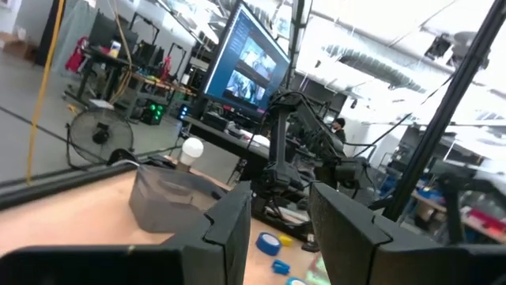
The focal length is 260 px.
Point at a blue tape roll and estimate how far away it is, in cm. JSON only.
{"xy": [267, 241], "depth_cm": 60.7}
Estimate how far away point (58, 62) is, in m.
4.606
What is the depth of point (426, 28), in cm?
353.7
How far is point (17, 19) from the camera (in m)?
4.417
